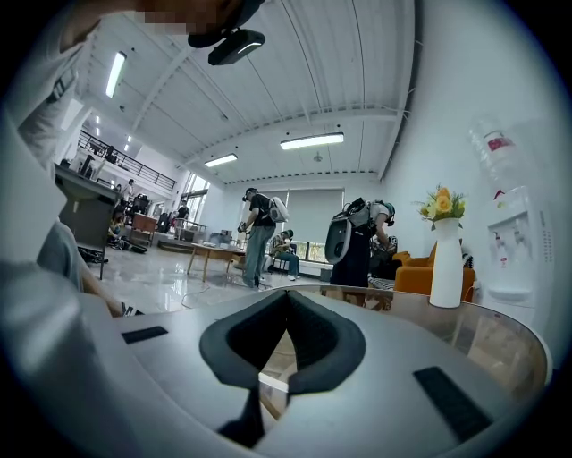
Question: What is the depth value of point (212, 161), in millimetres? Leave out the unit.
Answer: 3152

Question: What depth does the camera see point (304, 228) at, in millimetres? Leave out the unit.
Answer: 3812

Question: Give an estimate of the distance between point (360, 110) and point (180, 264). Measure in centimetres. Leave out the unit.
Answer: 409.4

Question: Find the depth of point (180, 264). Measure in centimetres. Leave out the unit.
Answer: 204.5

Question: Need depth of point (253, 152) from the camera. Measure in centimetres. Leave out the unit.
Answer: 320.1

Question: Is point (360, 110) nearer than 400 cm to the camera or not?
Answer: yep

